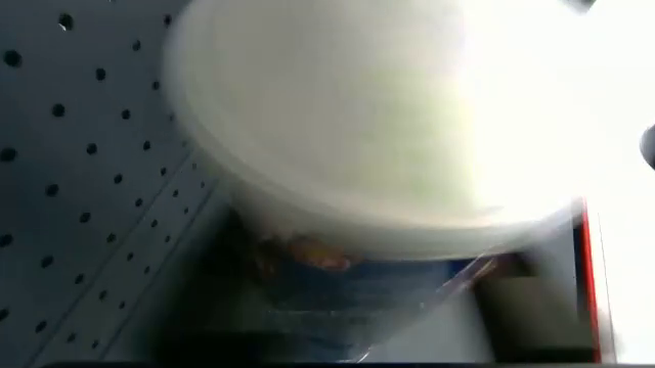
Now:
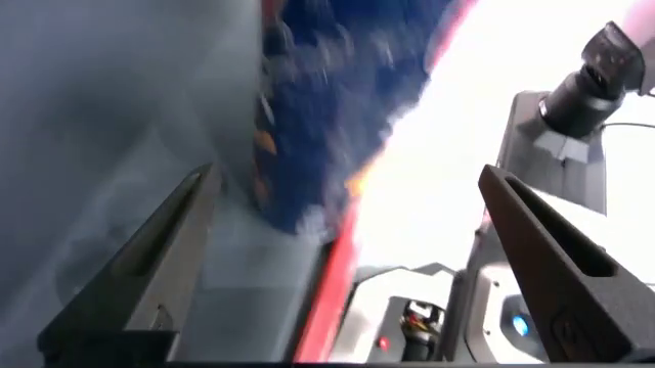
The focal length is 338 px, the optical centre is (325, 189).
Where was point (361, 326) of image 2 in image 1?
out of view
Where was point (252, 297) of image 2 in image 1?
out of view
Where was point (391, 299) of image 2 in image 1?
out of view
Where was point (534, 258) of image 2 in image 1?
on the gripper
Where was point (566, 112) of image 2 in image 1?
out of view
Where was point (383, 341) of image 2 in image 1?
out of view
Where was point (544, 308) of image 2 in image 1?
on the gripper
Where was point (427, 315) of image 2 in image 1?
out of view
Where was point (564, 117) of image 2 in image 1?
out of view
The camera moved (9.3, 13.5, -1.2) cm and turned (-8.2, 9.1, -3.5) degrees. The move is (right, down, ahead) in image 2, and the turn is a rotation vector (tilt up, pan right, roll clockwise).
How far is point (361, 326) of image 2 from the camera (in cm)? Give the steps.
Same point in image 1: out of view, so can't triangulate
Depth ≈ 88.7 cm
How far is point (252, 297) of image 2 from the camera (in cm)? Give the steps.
Same point in image 1: out of view, so can't triangulate
Depth ≈ 19.3 cm
